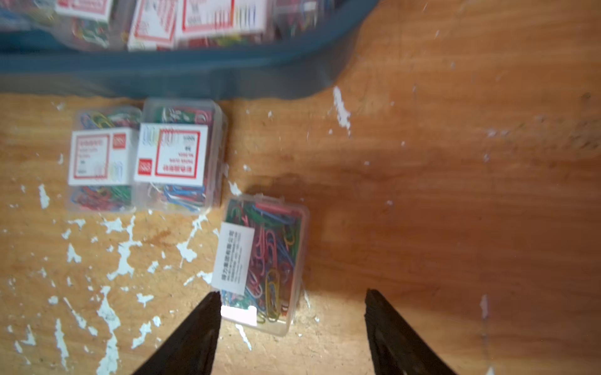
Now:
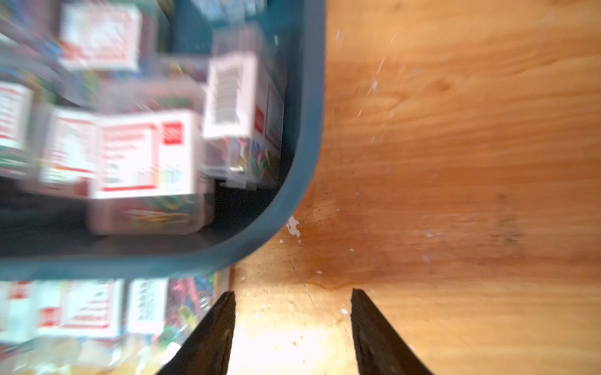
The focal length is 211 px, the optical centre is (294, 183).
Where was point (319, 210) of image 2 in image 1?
[372, 103]
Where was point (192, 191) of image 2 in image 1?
[263, 27]
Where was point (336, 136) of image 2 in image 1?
[397, 30]
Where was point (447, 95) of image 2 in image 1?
out of view
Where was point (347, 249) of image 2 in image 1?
[398, 142]
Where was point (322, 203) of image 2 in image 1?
[376, 96]
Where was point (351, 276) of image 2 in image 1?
[401, 169]
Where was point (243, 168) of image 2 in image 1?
[314, 3]
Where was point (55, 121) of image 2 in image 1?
out of view
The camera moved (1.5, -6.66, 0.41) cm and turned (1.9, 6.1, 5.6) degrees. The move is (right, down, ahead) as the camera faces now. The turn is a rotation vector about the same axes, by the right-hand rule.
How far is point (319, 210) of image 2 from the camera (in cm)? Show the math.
Same point in image 1: (372, 103)
Lens distortion: small
Without the rotation = (372, 103) rotated by (-1.9, -6.1, -5.6) degrees = (339, 107)
Parallax in y = 107 - 210 = -103 px
Pixels from centre = 107 - 183 = -76 px
Depth = (focal length × move down - pixels from centre × move ahead) / parallax = (211 × (-6.66) - (-76) × 0.41) / (-103) = (-1405.26 - (-31.16)) / (-103) = -1374.1 / (-103) = 13.3 cm
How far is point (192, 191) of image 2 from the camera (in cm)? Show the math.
Same point in image 1: (263, 27)
Lens distortion: small, but non-square pixels can throw off triangulation
Depth ≈ 9.5 cm
